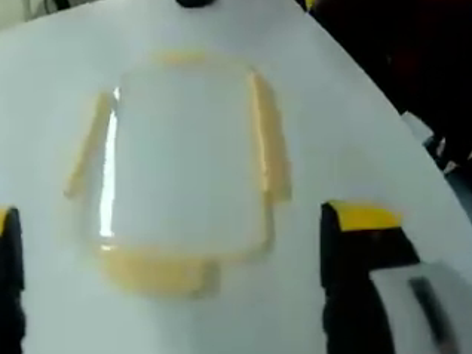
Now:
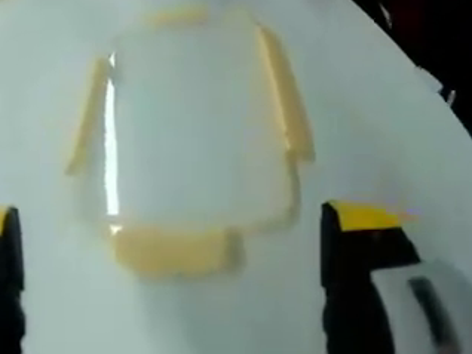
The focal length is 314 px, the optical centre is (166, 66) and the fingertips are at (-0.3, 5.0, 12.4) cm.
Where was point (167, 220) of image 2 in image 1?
[157, 245]
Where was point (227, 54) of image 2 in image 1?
[223, 97]
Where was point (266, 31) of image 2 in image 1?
[259, 78]
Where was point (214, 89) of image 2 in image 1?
[207, 129]
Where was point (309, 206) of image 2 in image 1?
[284, 241]
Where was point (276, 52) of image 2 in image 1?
[267, 98]
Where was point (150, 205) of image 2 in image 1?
[142, 229]
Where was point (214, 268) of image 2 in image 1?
[197, 291]
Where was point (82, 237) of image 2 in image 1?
[77, 255]
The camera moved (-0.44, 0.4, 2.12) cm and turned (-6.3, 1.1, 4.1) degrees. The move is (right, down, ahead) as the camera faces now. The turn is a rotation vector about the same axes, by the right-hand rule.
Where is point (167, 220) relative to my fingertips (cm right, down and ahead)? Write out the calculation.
Same point in image 1: (157, 245)
Lens distortion: too large to triangulate
Estimated depth ~ 17.1 cm
Right of the camera ~ 0.1 cm
Down from the camera ~ 9.2 cm
Offset = (right, down, depth) - fingertips = (0.1, 9.2, 17.1) - (-0.3, 5.0, 12.4) = (0.4, 4.2, 4.7) cm
Between the fingers? no
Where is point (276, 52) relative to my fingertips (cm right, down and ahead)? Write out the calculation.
Same point in image 1: (267, 98)
Lens distortion: small
With the camera's turn undone = (267, 98) rotated by (6.3, -1.1, -4.1) degrees = (261, 56)
Disparity in x = 261 - 276 = -15 px
Pixels from centre = 261 - 166 = 95 px
Depth = (focal length * move right - pixels from centre * move ahead) / disparity = (314 * (-0.44) - 95 * 2.12) / (-15) = (-138.16 - 201.4) / (-15) = -339.56 / (-15) = 22.6 cm
Right of the camera ~ 8.3 cm
Down from the camera ~ -1.0 cm
Offset = (right, down, depth) - fingertips = (8.3, -1.0, 22.6) - (-0.3, 5.0, 12.4) = (8.6, -6.0, 10.2) cm
Between the fingers? no
